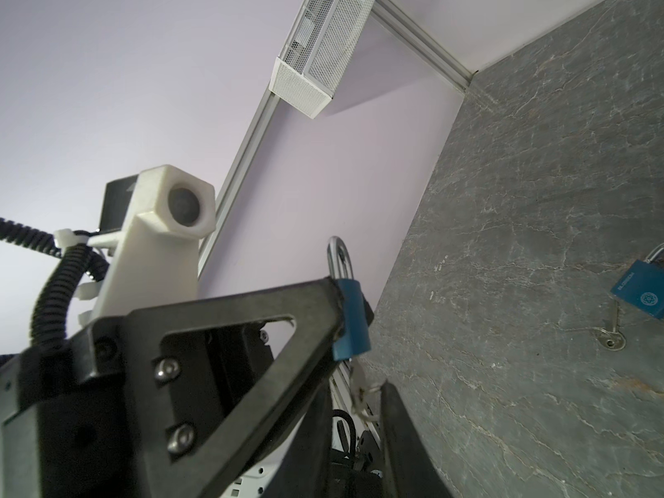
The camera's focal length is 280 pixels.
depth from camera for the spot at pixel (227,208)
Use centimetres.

The depth is 58.0 centimetres.

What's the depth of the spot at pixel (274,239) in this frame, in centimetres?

62.7 centimetres or so.

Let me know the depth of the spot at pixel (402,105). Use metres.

0.656 metres or so.

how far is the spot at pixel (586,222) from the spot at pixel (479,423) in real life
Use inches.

Looks like 9.7 inches.

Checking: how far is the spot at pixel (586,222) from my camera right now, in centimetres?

Roughly 28.6 centimetres from the viewpoint.

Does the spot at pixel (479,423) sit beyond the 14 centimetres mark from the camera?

Yes

